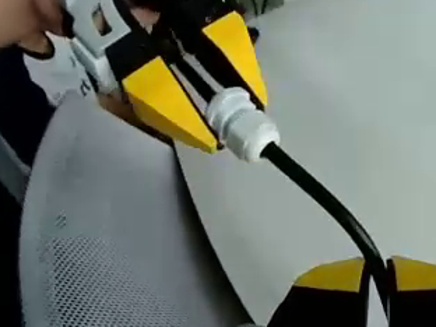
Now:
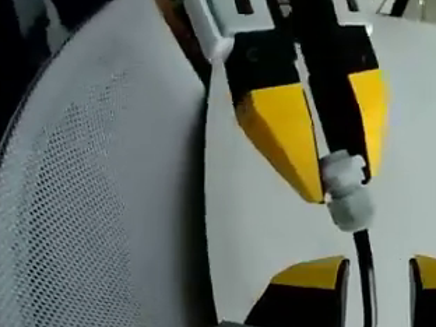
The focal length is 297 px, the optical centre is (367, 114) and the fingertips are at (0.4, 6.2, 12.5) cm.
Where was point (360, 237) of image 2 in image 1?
[272, 154]
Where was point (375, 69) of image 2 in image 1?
[227, 14]
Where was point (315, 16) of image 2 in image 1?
[170, 6]
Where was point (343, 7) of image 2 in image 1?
out of view
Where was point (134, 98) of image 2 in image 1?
[106, 182]
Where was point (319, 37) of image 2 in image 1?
[178, 18]
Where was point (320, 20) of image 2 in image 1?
[174, 6]
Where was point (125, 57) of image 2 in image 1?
[80, 152]
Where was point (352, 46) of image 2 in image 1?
[203, 9]
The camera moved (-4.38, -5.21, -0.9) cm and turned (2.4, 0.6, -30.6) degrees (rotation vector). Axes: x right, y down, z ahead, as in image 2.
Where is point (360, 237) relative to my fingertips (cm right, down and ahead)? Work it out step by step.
Same point in image 1: (272, 154)
Lens distortion: small
Corrected for the turn = (272, 154) rotated by (-2.4, -0.6, 30.6) degrees = (258, 111)
Disparity in y = 111 - 237 = -126 px
Pixels from centre = 111 - 114 = -3 px
Depth = (focal length · move down - pixels from centre · move ahead) / disparity = (297 · (-5.21) - (-3) · (-0.9)) / (-126) = (-1547.37 - 2.7) / (-126) = -1550.07 / (-126) = 12.3 cm
Right of the camera ≈ -0.3 cm
Down from the camera ≈ 5.4 cm
Offset = (right, down, depth) - fingertips = (-0.3, 5.4, 12.3) - (0.4, 6.2, 12.5) = (-0.7, -0.8, -0.2) cm
Between the fingers? yes
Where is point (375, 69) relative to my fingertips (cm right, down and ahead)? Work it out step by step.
Same point in image 1: (227, 14)
Lens distortion: too large to triangulate
Depth ≈ 13.4 cm
Right of the camera = (x - centre x) · depth / focal length = (375 - 367) · 13.4 / 297 = 0.4 cm
Down from the camera = (y - centre y) · depth / focal length = (69 - 114) · 13.4 / 297 = -2.0 cm
Offset = (right, down, depth) - fingertips = (0.4, -2.0, 13.4) - (0.4, 6.2, 12.5) = (0.0, -8.2, 0.9) cm
Between the fingers? no
